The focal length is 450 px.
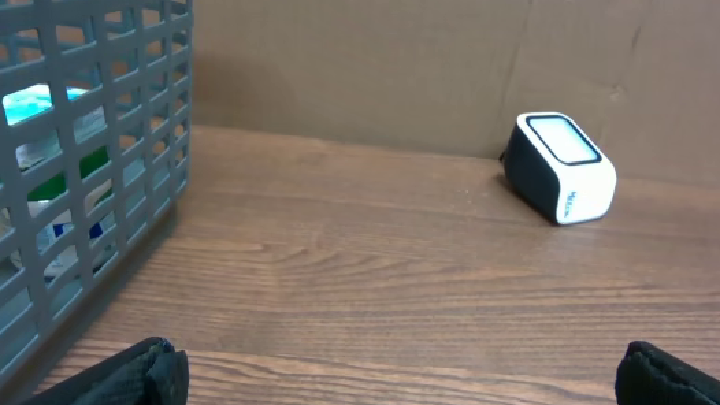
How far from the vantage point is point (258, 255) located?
39.2cm

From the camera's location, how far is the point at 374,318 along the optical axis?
33.8 cm

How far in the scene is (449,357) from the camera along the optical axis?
1.018 ft

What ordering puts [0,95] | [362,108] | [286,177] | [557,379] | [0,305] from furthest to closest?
[362,108]
[286,177]
[557,379]
[0,305]
[0,95]

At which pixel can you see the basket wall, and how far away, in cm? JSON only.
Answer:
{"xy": [74, 166], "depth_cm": 24.8}

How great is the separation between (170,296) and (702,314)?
0.449 metres

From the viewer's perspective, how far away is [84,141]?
0.253m

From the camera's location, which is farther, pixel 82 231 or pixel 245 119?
pixel 245 119

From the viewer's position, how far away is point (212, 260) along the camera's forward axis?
38.0 cm

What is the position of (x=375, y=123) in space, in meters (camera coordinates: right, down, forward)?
(0.023, -0.110, 0.625)

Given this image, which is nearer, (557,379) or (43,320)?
(43,320)

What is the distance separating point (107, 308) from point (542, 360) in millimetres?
315

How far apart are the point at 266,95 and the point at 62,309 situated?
1.360 feet

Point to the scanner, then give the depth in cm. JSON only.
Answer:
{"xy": [563, 166], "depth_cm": 46.5}

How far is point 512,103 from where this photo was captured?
592 mm

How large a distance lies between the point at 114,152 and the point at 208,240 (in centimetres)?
13.0

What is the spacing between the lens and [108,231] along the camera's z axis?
314 millimetres

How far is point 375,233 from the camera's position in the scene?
0.438m

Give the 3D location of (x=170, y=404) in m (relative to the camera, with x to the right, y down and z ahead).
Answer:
(-0.040, 0.042, 0.095)
